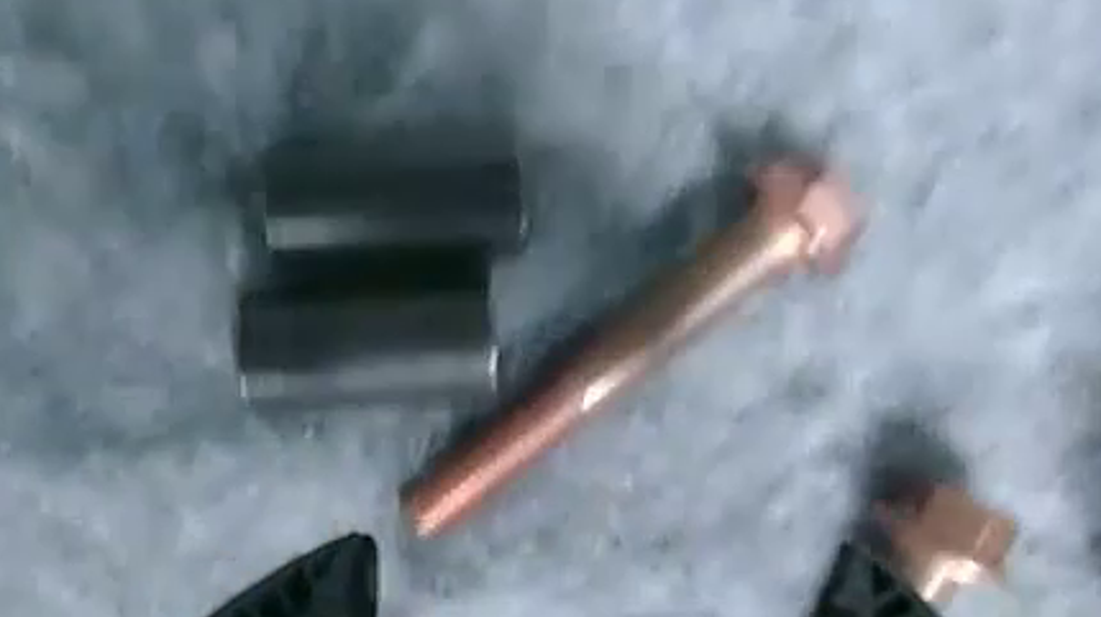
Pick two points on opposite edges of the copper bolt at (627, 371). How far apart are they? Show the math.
True size ≈ 6.9 cm
Edge pixels: (468, 516), (838, 181)
Size in pixels = √((838 − 468)² + (516 − 181)²) = 499 px
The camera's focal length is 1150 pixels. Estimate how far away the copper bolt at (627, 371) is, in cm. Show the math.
Depth = focal length × true size / size in pixels = 1150 × 6.9 / 499 = 15.9 cm
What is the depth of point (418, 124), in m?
0.164
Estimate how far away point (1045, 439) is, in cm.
16.8
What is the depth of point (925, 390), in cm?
16.7
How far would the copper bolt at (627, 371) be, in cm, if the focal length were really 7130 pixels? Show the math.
Depth = focal length × true size / size in pixels = 7130 × 6.9 / 499 = 98.6 cm
